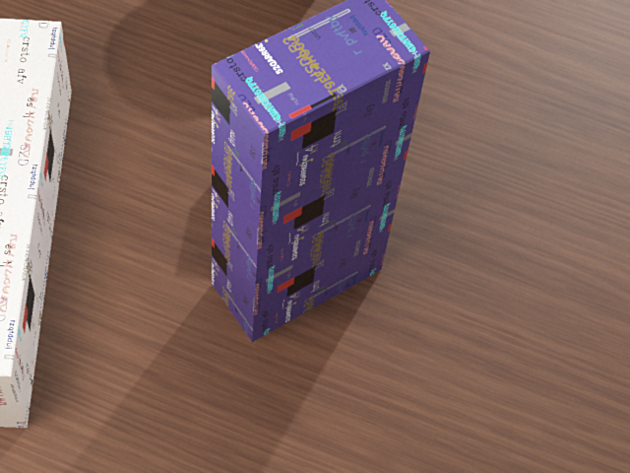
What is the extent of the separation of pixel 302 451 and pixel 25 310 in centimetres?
15.6

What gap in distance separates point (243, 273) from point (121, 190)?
4.88 inches

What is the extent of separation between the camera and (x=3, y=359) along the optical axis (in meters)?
0.640

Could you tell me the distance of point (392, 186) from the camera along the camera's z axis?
2.202ft

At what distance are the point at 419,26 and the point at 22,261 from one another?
0.998 ft

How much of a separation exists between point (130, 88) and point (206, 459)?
23.4 cm

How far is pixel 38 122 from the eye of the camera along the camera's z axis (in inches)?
27.85

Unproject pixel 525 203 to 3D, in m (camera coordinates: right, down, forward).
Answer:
(0.120, -0.019, 0.779)

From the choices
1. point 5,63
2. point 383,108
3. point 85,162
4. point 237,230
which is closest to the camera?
point 383,108

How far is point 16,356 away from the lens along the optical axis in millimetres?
649

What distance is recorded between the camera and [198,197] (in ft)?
2.517

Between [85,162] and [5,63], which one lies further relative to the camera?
[85,162]

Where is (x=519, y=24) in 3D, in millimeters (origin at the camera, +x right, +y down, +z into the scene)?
(126, -131, 845)

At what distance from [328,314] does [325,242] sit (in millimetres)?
70

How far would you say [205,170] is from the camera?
776mm

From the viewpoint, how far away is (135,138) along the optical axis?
78.4 centimetres

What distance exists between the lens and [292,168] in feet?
1.949

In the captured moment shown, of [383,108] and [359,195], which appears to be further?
[359,195]

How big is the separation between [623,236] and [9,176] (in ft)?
1.116

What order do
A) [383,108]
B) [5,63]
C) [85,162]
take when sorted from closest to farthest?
[383,108] → [5,63] → [85,162]

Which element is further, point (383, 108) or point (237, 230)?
point (237, 230)

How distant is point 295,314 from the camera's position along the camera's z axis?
729 millimetres

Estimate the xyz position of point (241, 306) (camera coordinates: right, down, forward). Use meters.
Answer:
(-0.038, 0.036, 0.709)
